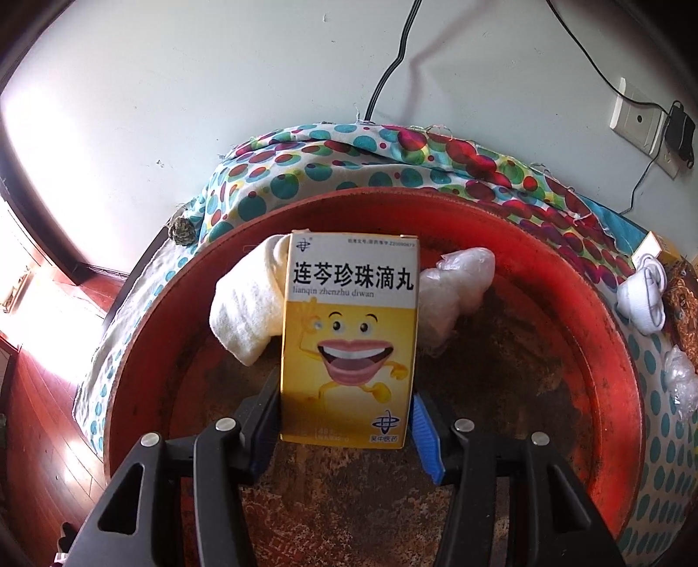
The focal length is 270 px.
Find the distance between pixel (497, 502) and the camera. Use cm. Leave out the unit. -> 9.7
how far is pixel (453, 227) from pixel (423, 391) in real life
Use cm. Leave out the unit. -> 13.0
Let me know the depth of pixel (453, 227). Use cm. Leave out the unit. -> 17.8
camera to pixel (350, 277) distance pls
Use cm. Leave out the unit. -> 9.9
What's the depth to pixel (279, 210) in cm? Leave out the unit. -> 17.1
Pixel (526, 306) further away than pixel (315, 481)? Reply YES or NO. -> YES
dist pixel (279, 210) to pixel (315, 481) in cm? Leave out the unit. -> 16.6
